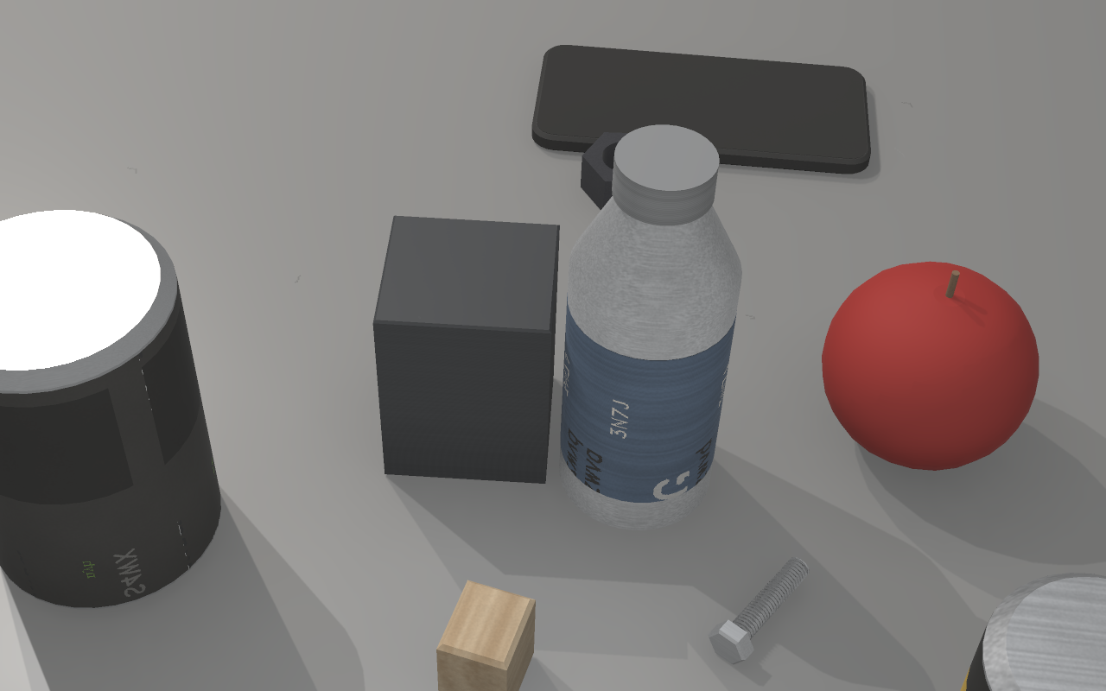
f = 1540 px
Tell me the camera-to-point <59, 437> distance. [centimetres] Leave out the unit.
43.0
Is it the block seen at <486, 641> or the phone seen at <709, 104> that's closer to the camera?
block
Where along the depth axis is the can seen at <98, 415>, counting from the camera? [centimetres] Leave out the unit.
42.9
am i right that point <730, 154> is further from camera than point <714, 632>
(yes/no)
Yes
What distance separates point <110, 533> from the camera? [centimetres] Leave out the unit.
46.4
